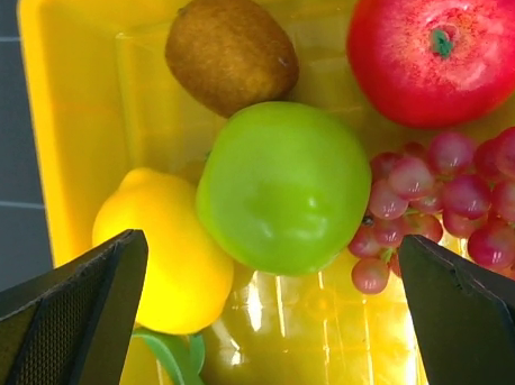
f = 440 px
Reading this image like a line of Arabic text, which would you reach first, the glossy green apple seen at <283, 191> or the red apple seen at <443, 36>?
the red apple
If this image were split down the middle into two tiles, which tile would hold the red apple seen at <443, 36>, left or right?
right
